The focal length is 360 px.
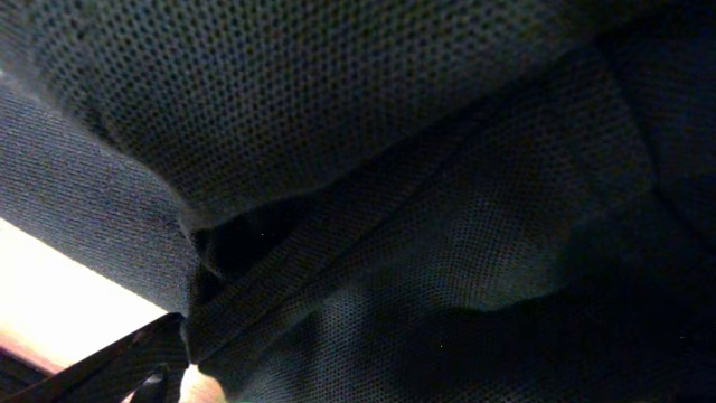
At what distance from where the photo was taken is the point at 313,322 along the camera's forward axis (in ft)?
0.290

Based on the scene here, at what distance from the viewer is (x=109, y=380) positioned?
0.067m

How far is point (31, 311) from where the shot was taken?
0.526ft

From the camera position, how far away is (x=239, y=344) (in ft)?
0.287

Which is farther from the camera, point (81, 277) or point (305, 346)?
point (81, 277)

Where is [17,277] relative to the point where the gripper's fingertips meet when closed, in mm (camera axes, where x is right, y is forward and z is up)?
(-138, 50, 4)

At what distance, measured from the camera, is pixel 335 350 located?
0.087 meters

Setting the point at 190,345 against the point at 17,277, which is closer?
the point at 190,345

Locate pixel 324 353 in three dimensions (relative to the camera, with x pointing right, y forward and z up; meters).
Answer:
(-0.009, 0.088, -0.037)

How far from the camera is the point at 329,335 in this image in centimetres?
8.8

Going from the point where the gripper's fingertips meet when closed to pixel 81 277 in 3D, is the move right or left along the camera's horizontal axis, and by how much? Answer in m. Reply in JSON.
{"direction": "left", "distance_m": 0.104}

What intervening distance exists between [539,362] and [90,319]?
0.561 ft

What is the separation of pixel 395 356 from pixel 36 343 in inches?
7.73

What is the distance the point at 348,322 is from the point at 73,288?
122 millimetres

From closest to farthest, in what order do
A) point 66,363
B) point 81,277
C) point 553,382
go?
point 553,382
point 81,277
point 66,363

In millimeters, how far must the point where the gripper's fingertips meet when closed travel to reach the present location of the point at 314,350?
12

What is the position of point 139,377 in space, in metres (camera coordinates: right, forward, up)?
(-0.047, 0.076, -0.037)

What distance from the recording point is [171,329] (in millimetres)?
88

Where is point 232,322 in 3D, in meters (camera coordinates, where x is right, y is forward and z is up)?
(-0.030, 0.085, -0.028)

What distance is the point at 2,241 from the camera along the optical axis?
13.3cm

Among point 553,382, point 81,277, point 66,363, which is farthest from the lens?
point 66,363

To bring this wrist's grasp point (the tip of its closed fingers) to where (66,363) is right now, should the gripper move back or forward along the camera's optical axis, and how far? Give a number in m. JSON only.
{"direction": "forward", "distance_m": 0.089}

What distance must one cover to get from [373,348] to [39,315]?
165 millimetres

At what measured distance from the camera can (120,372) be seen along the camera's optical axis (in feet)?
0.230

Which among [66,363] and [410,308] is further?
[66,363]
